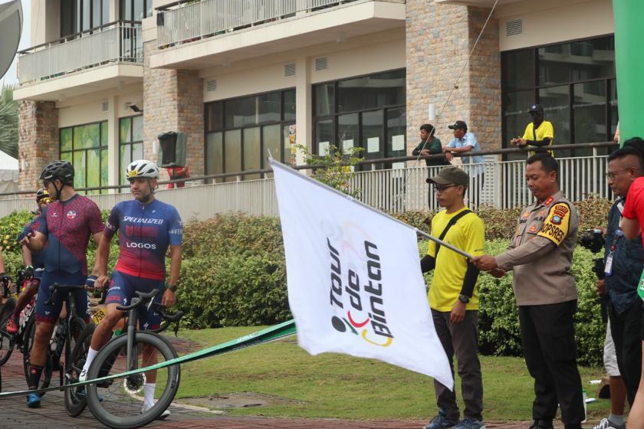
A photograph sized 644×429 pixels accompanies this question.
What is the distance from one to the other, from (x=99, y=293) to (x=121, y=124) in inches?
725

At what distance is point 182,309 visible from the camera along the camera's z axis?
19.3m

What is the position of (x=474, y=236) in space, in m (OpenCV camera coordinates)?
(1.08, 0.16, 8.39)

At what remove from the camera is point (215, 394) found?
452 inches

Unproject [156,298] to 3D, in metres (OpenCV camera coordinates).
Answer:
(-1.34, 0.68, 9.51)

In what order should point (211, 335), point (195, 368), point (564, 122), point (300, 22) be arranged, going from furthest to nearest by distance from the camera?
point (300, 22)
point (564, 122)
point (211, 335)
point (195, 368)

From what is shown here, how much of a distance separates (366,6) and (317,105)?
15.4 feet

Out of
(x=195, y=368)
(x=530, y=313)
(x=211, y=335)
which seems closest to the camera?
(x=530, y=313)

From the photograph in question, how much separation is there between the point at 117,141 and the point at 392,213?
17.2m

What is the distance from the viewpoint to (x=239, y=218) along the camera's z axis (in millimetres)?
22521

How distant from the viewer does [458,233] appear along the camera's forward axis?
8395 mm

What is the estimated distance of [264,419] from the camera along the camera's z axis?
31.8ft

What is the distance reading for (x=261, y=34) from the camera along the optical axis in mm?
27704

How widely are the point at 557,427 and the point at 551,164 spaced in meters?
2.15

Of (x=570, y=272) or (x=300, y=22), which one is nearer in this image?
(x=570, y=272)

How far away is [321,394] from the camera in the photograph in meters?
11.2

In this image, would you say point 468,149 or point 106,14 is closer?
point 468,149

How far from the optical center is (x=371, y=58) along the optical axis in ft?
87.7

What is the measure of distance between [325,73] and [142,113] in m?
8.02

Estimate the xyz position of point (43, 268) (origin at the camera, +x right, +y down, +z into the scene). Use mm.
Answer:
(-2757, 535, 11696)

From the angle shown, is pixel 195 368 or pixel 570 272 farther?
pixel 195 368

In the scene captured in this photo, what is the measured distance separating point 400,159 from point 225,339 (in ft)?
20.3

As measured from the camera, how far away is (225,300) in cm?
1875
